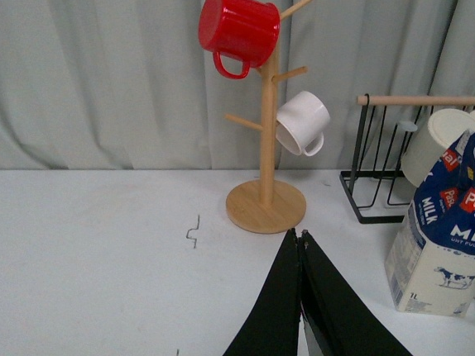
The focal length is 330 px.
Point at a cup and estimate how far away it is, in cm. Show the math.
Location: (238, 26)
Edge pixels: (198, 24), (273, 48)
Apparent size = √((273 - 198)² + (48 - 24)²) = 79 px
Real size ≈ 8.8 cm
Depth = focal length · real size / apparent size = 330 · 8.8 / 79 = 36.8 cm
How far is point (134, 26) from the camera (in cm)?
44.5
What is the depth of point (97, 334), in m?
0.340
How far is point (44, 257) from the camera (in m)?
0.431
